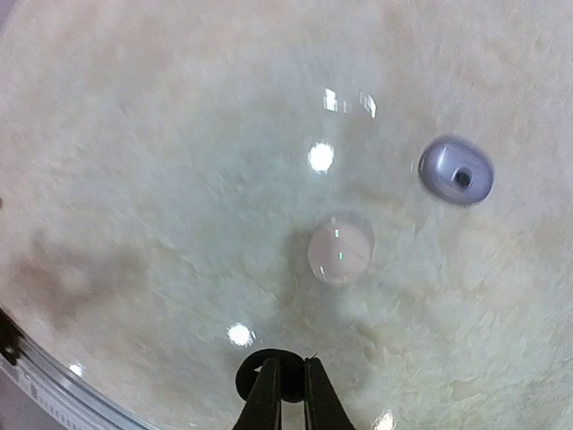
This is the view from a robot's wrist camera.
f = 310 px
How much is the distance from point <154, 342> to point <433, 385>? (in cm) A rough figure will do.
It's about 28 cm.
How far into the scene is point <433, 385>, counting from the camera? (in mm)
Around 241 mm.
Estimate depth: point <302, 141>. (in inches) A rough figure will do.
The camera is 10 in from point <302, 141>.
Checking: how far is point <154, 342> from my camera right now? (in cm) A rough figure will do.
Maybe 26 cm.
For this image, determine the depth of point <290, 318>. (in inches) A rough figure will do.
Around 10 in.
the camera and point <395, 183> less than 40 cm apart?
yes
